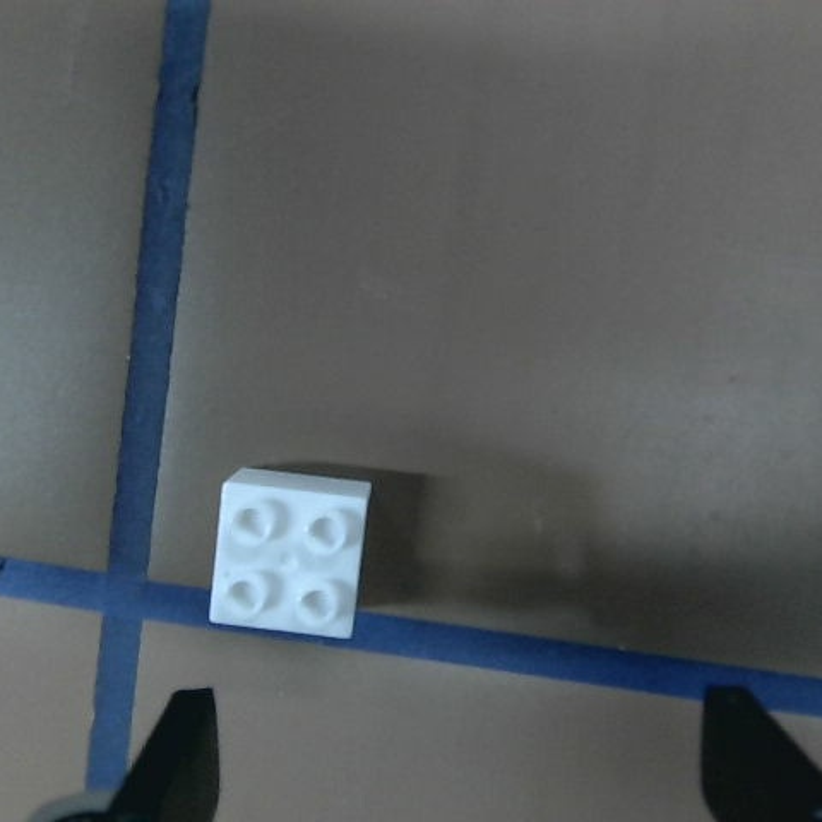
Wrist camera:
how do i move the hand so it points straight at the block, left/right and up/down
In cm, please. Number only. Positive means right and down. -3.8, -2.6
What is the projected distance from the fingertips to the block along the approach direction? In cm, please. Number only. 1.9
